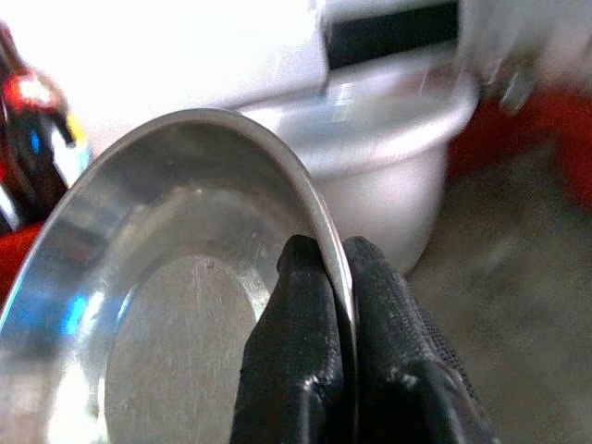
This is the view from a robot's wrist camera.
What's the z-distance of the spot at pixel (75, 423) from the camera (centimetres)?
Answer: ~16.2 centimetres
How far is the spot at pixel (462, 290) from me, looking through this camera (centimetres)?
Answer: ~26.5 centimetres
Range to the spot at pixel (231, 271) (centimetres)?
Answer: ~14.1 centimetres
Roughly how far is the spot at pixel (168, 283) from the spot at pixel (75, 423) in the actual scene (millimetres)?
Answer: ~74 millimetres
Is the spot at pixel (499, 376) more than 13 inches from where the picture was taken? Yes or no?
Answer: No
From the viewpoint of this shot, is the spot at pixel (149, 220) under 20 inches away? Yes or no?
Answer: Yes
